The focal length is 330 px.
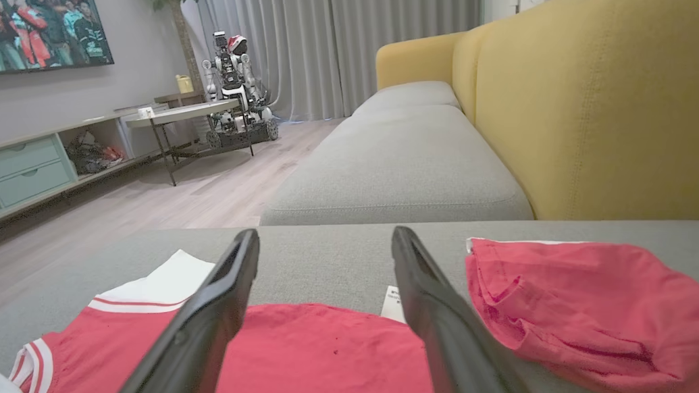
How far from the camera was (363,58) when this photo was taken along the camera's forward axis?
11.262 ft

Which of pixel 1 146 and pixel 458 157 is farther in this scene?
pixel 1 146

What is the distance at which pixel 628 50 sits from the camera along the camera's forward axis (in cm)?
46.0

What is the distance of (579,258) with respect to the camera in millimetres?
299

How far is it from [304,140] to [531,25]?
2181 mm

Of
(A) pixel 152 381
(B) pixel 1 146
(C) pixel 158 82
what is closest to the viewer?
(A) pixel 152 381

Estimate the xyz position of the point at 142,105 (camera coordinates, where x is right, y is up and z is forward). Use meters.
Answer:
(-1.867, 0.823, 2.831)

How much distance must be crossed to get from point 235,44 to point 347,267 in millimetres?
3262

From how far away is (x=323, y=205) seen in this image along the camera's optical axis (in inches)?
27.82

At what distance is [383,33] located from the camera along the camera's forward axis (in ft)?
10.845

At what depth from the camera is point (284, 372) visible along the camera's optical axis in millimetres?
278

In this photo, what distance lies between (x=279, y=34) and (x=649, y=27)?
363.8 centimetres

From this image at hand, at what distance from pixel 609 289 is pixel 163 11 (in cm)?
399.0

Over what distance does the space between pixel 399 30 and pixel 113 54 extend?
2596mm

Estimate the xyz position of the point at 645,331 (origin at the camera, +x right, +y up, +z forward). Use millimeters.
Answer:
(190, -87, 228)

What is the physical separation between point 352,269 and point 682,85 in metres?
0.492

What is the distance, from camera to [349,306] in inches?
13.28

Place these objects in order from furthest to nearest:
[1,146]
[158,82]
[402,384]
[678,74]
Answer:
1. [158,82]
2. [1,146]
3. [678,74]
4. [402,384]

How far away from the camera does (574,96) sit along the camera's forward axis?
1.721ft

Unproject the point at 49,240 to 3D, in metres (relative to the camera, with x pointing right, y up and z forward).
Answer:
(-1.578, -0.238, 1.620)

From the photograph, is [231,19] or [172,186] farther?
[231,19]

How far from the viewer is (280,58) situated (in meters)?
3.622

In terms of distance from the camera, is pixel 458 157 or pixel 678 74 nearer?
pixel 678 74
